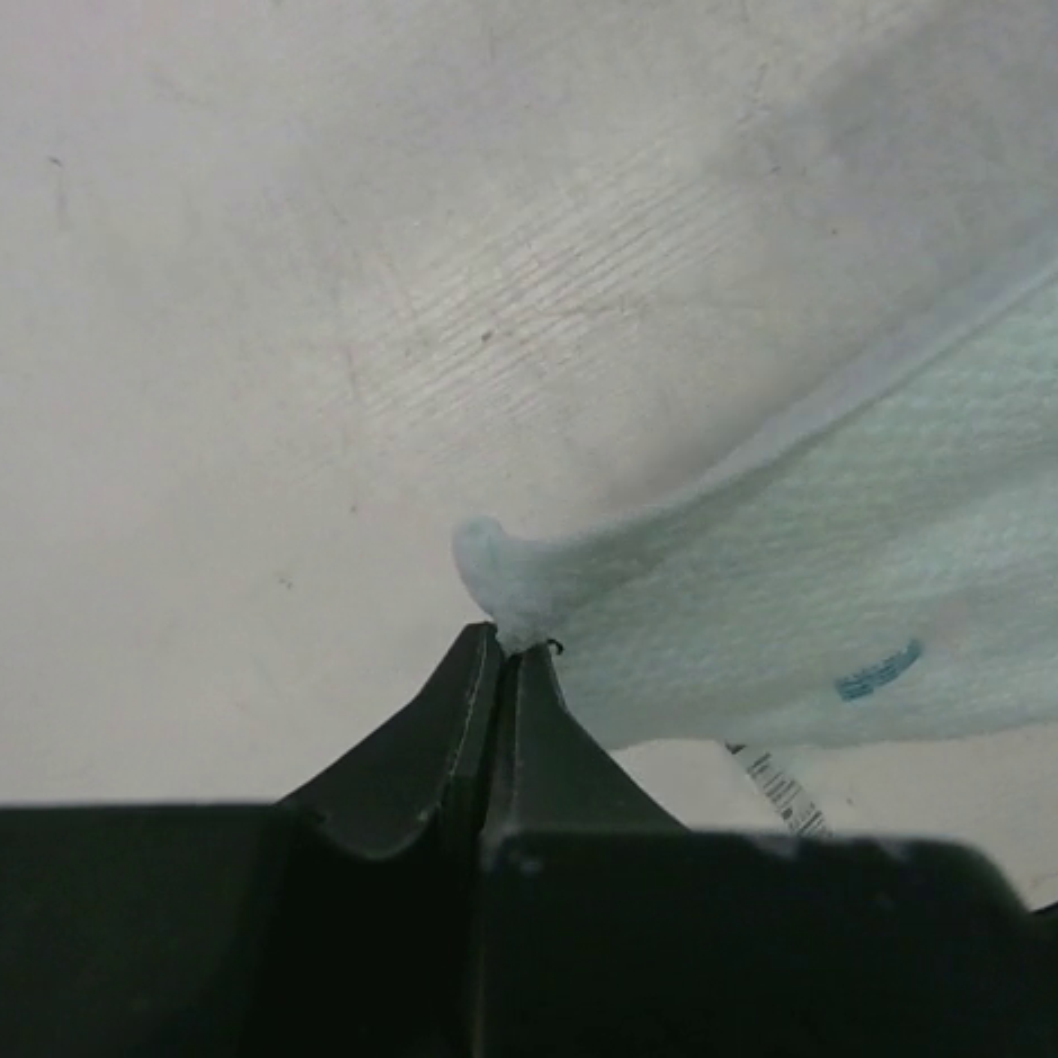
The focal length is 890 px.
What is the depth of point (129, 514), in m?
0.312
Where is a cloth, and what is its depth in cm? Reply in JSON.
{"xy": [991, 534], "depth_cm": 24.6}
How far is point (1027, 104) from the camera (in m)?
0.251
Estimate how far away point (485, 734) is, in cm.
9.8
